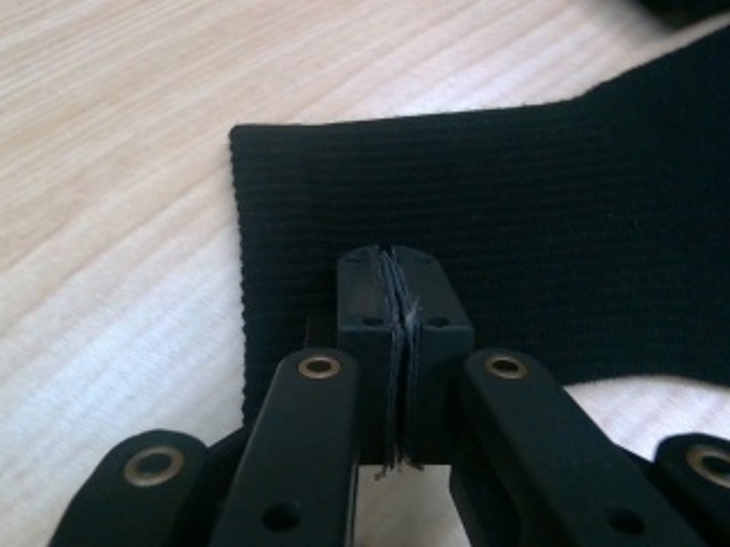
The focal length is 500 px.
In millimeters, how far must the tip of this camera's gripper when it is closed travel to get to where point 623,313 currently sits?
55

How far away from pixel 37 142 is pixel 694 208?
173mm

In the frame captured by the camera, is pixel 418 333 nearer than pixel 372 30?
Yes

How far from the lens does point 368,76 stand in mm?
142

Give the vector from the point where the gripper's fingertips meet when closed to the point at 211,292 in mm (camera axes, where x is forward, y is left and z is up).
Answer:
(3, 40, 3)

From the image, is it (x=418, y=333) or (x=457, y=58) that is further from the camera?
(x=457, y=58)

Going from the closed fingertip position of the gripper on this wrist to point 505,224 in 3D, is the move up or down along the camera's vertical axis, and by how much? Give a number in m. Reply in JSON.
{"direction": "up", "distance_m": 0.019}

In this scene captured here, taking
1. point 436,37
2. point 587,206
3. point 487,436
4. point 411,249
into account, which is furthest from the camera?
point 436,37

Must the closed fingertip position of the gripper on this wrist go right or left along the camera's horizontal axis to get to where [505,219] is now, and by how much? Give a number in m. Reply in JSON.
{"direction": "right", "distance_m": 0.029}

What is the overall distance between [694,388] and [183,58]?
15.7 cm

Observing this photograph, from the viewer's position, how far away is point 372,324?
7.7 centimetres

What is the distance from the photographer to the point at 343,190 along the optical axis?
112 millimetres

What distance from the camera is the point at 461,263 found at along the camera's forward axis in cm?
10.4

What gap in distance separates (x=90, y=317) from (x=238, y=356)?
0.04 m

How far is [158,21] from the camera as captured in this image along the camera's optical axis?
0.15 meters

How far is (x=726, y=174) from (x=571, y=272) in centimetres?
5.6

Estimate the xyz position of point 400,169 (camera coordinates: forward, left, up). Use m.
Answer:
(0.120, -0.008, 0.025)

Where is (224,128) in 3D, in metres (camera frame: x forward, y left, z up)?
(0.134, 0.039, 0.040)

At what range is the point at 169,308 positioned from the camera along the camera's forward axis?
11.5 centimetres

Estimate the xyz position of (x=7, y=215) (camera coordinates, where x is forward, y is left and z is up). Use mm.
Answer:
(123, 93, 15)

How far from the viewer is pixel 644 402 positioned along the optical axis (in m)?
0.11

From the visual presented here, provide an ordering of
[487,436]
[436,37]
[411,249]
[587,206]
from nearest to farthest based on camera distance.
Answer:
[487,436]
[411,249]
[587,206]
[436,37]

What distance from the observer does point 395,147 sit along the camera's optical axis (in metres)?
0.13

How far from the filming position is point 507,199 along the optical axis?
126mm

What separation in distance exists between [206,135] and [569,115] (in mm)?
99

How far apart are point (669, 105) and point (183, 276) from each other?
0.14 meters

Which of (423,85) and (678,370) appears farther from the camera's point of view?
(423,85)
